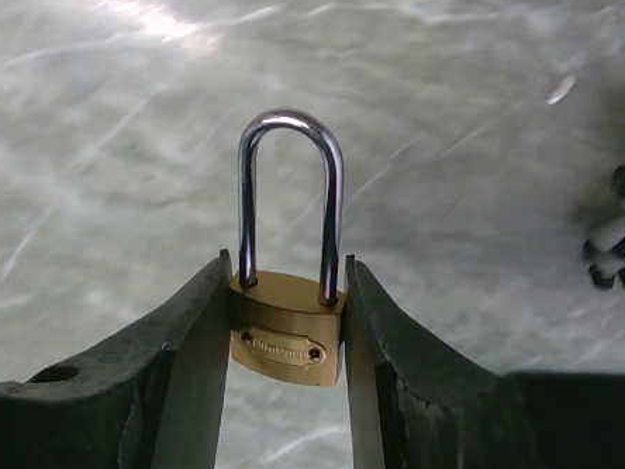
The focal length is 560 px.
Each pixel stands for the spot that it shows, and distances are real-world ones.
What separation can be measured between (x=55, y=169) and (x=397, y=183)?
11.9 cm

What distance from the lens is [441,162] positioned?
170 millimetres

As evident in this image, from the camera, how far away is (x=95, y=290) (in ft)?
0.72

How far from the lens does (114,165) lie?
0.19 meters

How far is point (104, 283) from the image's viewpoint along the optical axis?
216mm

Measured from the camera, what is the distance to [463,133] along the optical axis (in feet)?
0.54

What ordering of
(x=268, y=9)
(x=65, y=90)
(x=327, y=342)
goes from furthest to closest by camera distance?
1. (x=65, y=90)
2. (x=268, y=9)
3. (x=327, y=342)

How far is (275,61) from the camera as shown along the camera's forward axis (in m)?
0.16

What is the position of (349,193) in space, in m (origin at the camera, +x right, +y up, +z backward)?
(0.012, 0.013, -0.180)

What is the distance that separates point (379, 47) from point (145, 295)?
12.9cm

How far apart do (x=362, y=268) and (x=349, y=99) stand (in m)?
0.06

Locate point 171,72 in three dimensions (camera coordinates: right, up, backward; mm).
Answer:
(-44, 50, -167)

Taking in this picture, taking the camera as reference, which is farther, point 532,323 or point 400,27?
point 532,323

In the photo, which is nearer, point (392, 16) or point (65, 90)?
point (392, 16)

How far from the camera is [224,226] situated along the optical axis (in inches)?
7.62

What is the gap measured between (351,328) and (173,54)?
0.10 meters

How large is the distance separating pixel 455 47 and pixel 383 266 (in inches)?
3.03

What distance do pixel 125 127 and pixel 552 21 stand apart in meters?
0.13

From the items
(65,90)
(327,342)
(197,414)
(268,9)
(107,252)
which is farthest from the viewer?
(107,252)

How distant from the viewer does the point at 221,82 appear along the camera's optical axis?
167 millimetres

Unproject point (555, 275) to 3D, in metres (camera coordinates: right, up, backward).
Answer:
(0.080, -0.013, -0.184)

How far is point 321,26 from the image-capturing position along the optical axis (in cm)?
15.4

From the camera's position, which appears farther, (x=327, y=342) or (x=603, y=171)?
(x=603, y=171)
